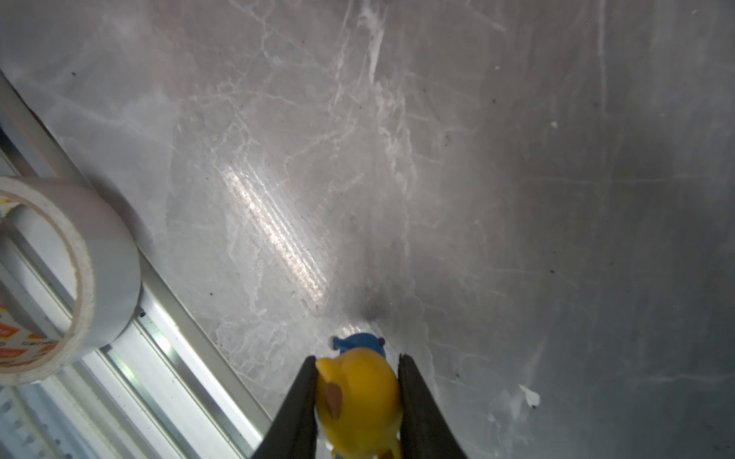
How far off is point <224, 144> from point <514, 271> in inches? Answer in JSON. Answer: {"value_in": 6.2}
please estimate depth for point <634, 83>
[inches] Answer in JSON. Answer: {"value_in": 4.6}
How much distance lies between point <615, 288> and point <277, 196>, point to point in inches? Answer in JSON. Answer: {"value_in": 6.8}
